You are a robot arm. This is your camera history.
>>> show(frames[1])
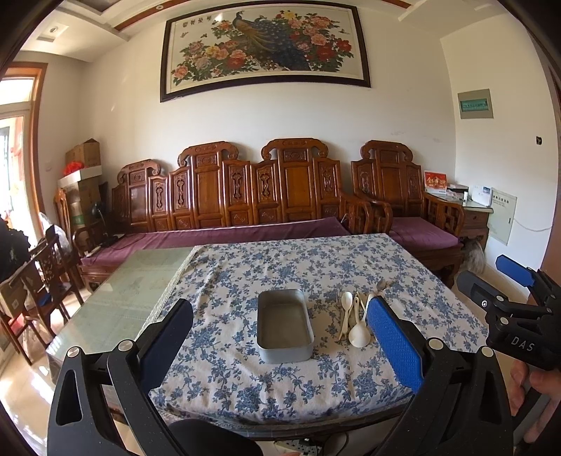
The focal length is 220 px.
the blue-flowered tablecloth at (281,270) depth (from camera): 0.78 metres
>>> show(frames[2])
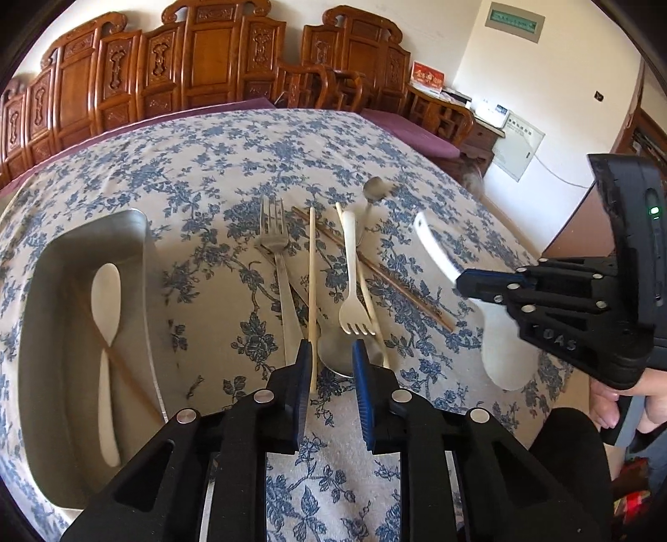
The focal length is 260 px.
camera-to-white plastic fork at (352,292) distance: 0.21 metres
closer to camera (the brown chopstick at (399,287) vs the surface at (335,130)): The brown chopstick at (399,287)
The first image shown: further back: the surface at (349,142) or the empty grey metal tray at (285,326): The surface at (349,142)
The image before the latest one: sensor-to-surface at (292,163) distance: 1.60 metres
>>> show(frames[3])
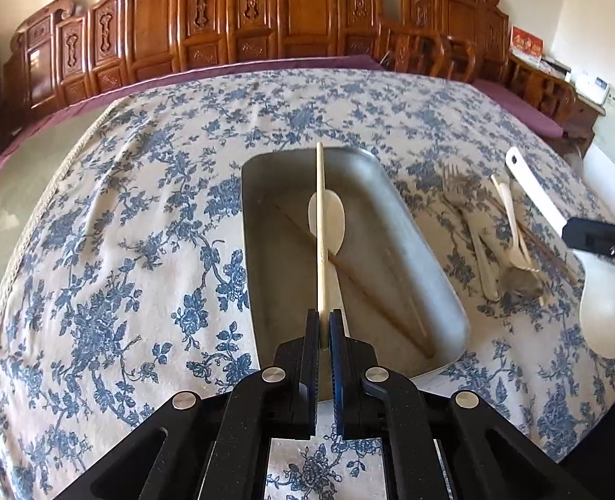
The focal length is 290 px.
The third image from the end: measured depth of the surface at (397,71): 1.32 metres
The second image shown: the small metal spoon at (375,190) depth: 0.32 metres
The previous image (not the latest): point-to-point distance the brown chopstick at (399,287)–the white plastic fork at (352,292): 0.05 metres
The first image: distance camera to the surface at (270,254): 0.92 metres
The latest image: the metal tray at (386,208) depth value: 0.24 metres
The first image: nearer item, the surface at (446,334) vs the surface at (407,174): The surface at (446,334)
